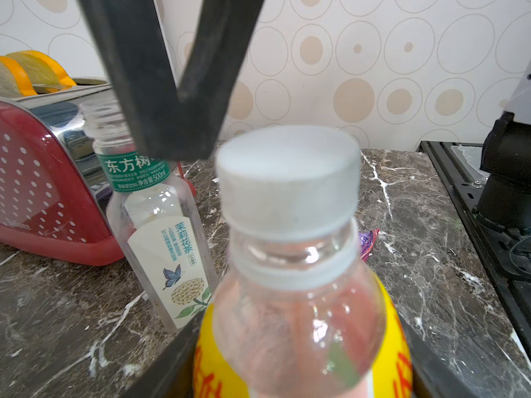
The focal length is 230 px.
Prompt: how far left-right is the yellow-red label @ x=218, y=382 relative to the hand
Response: Left by 2.1cm

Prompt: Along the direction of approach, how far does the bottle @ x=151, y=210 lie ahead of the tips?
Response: Roughly 8.6cm

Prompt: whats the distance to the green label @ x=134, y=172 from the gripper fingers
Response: Roughly 14.5cm

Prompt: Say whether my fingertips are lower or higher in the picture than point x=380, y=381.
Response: Higher

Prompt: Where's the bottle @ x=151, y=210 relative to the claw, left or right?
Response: Left

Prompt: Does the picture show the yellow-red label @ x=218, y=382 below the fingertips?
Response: Yes

